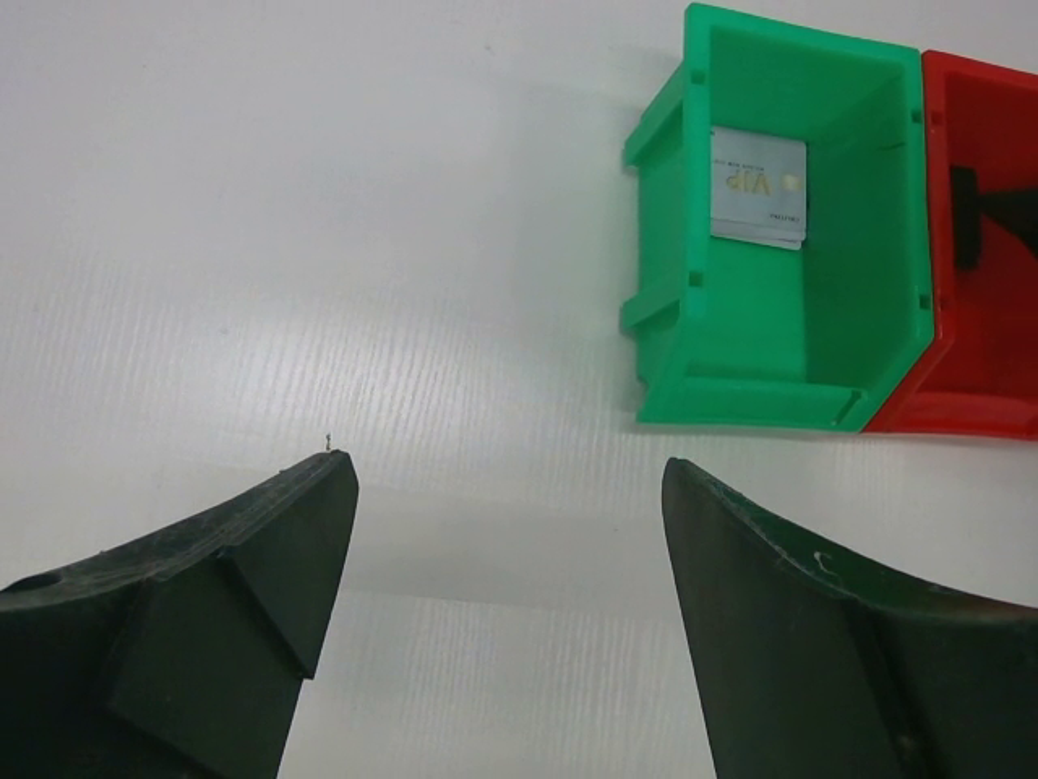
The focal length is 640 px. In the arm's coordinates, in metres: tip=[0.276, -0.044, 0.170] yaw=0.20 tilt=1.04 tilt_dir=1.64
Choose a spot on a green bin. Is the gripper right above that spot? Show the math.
Green bin: at (780, 367)
Going straight down, the gripper lands at: (447, 472)
Gap right in the image ≈ 0.180 m
Gap up in the image ≈ 0.057 m
Image right, in the arm's axes = (cos(yaw), sin(yaw)) = (cos(0.20), sin(0.20)) = (0.980, 0.199)
Image up, in the arm's axes = (-sin(yaw), cos(yaw)) = (-0.199, 0.980)
Move = gap right * image right + gap up * image up = 0.180 * (0.980, 0.199) + 0.057 * (-0.199, 0.980) = (0.165, 0.092) m
Goal = tip + move = (0.276, -0.044) + (0.165, 0.092) = (0.441, 0.048) m
Length of the move = sqrt(0.165^2 + 0.092^2) = 0.189 m
Lined up (within 0.02 m)? 0.189 >= 0.02, so no
